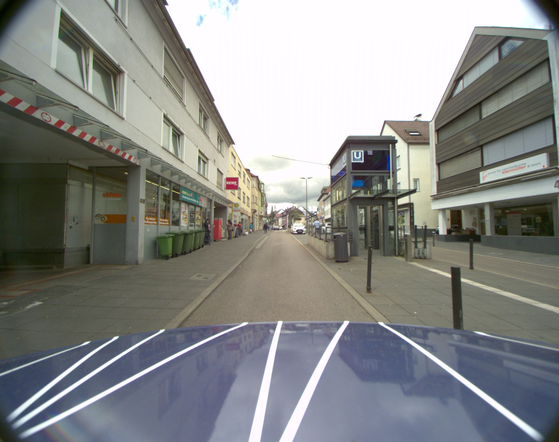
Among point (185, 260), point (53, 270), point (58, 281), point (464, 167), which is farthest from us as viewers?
point (464, 167)

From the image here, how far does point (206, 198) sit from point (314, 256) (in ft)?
26.6

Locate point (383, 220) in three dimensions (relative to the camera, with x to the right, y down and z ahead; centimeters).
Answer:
(421, -12, 805)

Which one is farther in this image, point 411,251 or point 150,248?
point 150,248

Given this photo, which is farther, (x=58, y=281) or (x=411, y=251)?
(x=411, y=251)

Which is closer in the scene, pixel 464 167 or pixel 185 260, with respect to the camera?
pixel 185 260

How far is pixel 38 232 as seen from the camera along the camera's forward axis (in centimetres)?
598

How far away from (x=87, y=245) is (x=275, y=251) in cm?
779

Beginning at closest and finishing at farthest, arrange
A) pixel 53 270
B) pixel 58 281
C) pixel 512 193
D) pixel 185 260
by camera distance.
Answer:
pixel 58 281
pixel 53 270
pixel 185 260
pixel 512 193

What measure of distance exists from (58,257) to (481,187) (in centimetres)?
2025

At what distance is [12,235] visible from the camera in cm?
595

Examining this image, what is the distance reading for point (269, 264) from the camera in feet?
25.9

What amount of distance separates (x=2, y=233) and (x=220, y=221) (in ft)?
31.2

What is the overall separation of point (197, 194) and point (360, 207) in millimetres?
8864

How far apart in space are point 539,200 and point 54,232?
833 inches

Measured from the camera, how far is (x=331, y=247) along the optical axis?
25.0 feet

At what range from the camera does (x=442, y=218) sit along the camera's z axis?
50.5 feet

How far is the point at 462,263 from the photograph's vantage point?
7.81m

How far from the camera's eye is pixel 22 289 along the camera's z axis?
15.3 feet

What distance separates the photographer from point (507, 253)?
1019cm

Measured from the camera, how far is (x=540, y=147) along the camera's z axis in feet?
31.4

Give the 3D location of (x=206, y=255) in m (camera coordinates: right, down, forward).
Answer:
(-3.55, 1.55, 9.44)

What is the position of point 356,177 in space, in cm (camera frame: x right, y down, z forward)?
(311, -185, 803)
